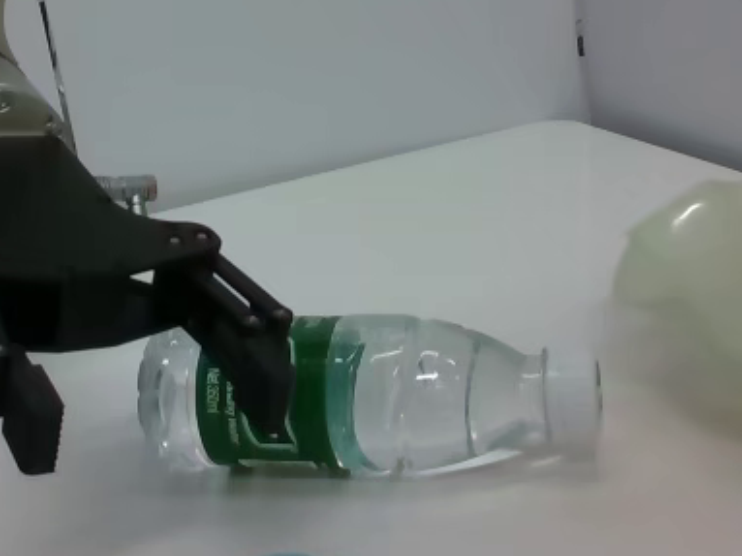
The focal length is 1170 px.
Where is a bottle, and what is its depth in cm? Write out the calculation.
Position in the image: (400, 394)
Opposite edges: (140, 395), (599, 395)
Size in pixels = 599 - 140 = 459 px
Physical size ≈ 17.8 cm
Depth = focal length * physical size / size in pixels = 1170 * 17.8 / 459 = 45.4 cm
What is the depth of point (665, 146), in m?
0.84
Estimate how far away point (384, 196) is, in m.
0.82
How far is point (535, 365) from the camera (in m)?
0.45
